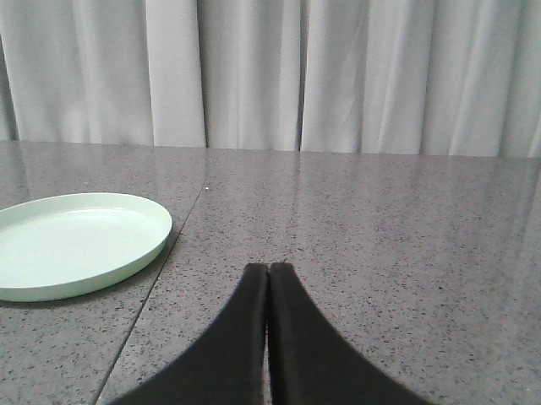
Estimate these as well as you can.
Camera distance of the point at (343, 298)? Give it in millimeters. 317
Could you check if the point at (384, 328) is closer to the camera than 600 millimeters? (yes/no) yes
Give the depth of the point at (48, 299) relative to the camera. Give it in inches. 12.3
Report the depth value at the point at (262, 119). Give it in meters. 0.719
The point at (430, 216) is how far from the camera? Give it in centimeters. 47.0
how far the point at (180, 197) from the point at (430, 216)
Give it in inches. 11.6
